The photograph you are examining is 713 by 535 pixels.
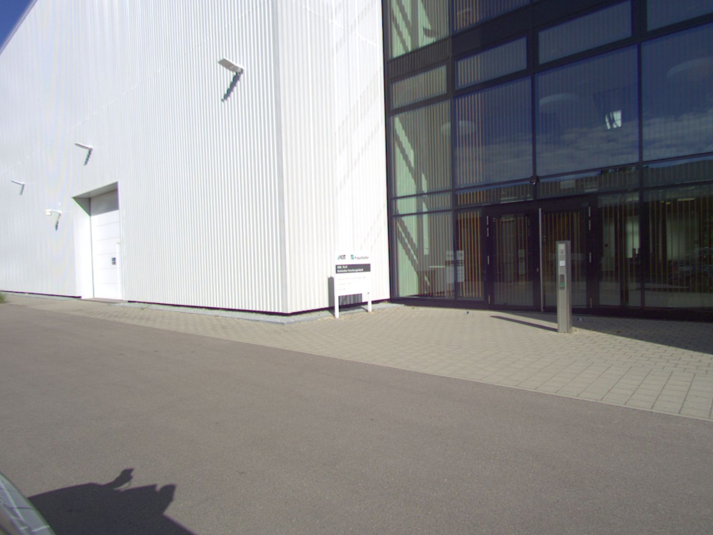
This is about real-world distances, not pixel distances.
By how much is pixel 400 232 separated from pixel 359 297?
2.64 m

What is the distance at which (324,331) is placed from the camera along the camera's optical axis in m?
8.54

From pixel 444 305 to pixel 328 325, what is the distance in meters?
3.93

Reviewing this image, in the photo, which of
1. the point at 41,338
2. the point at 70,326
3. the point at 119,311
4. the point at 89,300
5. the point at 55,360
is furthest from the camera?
the point at 89,300

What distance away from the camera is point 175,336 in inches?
340

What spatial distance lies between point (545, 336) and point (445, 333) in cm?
161

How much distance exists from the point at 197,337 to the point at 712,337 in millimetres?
8432

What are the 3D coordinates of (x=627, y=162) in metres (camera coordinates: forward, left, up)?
(8.87, -5.38, 2.03)

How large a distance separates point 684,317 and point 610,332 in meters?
2.38

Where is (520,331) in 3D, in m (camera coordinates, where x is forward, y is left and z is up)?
(7.64, -2.81, -1.07)

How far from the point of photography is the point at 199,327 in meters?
9.57

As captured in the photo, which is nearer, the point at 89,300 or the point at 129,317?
the point at 129,317

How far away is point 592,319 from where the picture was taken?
8747 mm

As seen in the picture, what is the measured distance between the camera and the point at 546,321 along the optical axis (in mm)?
8788

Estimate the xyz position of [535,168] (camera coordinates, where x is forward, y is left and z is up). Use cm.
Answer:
(1002, -403, 216)

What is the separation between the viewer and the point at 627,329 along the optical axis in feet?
24.6

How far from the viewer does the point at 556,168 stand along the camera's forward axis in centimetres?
994

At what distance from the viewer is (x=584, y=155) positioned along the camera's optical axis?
9.48 m

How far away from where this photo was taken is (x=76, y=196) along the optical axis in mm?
19167

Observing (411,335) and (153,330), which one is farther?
(153,330)

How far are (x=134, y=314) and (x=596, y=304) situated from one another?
11881 mm

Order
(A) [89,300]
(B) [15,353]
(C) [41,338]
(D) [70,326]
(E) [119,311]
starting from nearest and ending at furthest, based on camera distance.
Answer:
(B) [15,353] → (C) [41,338] → (D) [70,326] → (E) [119,311] → (A) [89,300]

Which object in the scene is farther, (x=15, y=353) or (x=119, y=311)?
(x=119, y=311)
